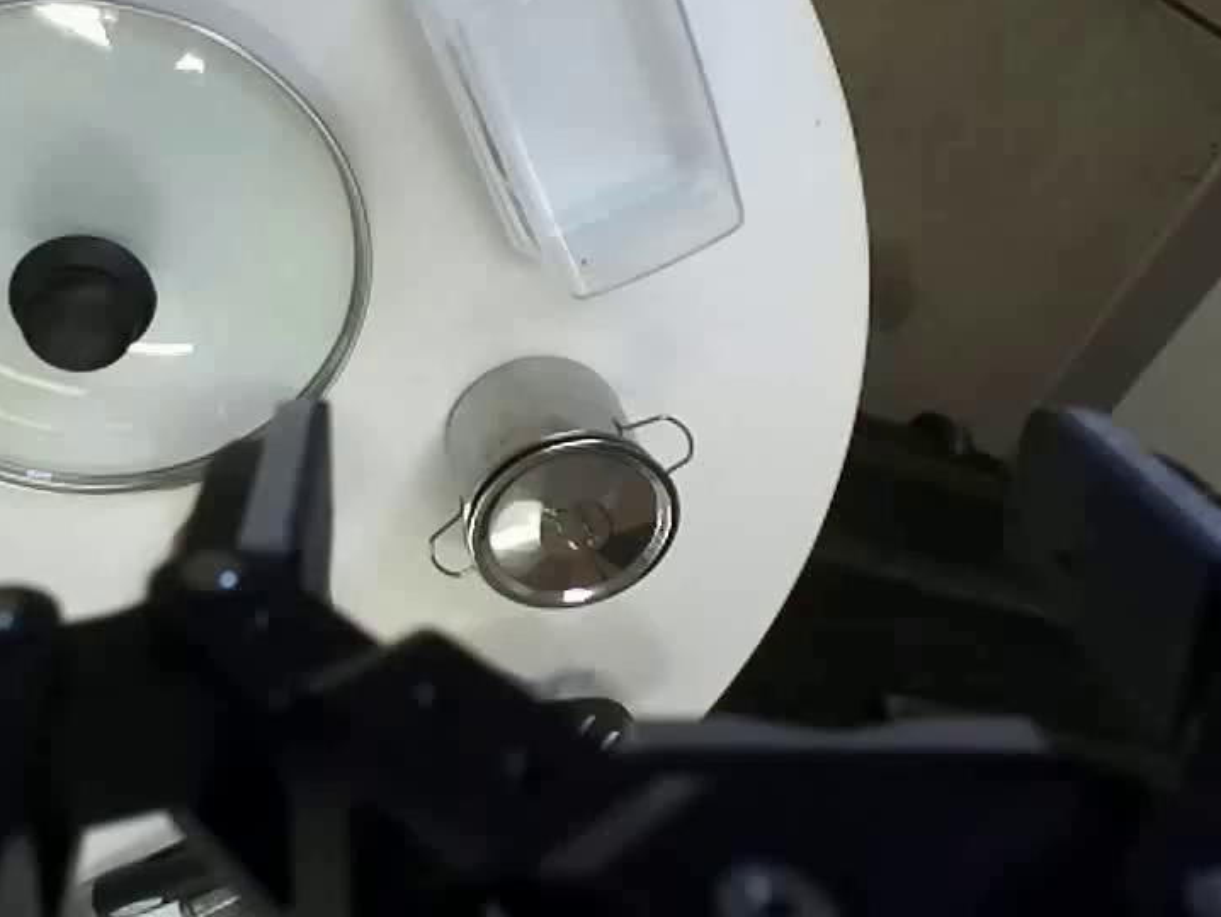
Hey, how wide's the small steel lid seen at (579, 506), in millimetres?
The small steel lid seen at (579, 506): about 90 millimetres.
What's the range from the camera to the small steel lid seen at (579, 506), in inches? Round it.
The depth is 21 inches.
